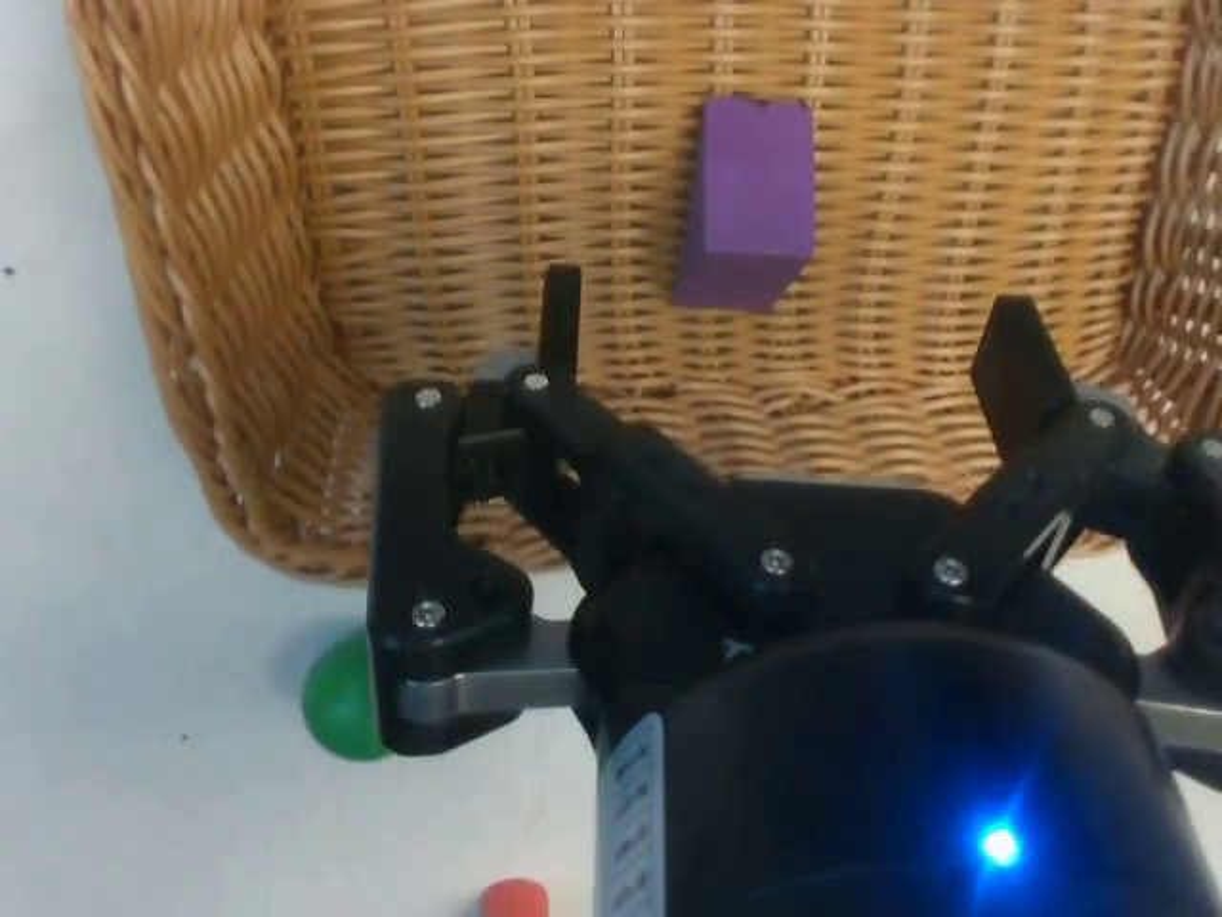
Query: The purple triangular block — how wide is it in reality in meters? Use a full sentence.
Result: To fit around the purple triangular block, the fingers should spread 0.032 meters.
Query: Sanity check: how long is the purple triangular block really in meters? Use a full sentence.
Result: The longest measurement of the purple triangular block is around 0.057 meters.
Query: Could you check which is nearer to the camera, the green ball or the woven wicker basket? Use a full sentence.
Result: Out of the green ball and the woven wicker basket, closest to the camera is the woven wicker basket.
